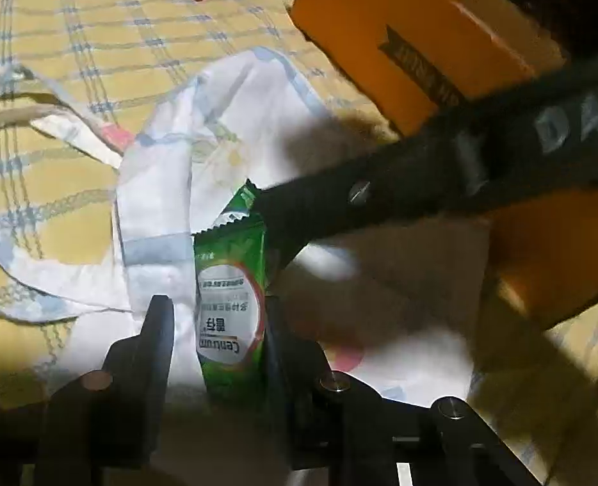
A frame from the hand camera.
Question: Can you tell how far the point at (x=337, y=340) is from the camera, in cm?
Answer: Approximately 14.6 cm.

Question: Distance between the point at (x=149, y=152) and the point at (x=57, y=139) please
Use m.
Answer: Approximately 0.051 m.

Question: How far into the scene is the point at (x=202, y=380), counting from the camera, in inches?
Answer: Approximately 4.6 in.

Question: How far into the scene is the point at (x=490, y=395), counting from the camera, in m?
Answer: Approximately 0.162 m.

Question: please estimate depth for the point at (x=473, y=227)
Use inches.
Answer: Approximately 8.2 in.

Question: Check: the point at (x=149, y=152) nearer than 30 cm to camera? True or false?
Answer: True.

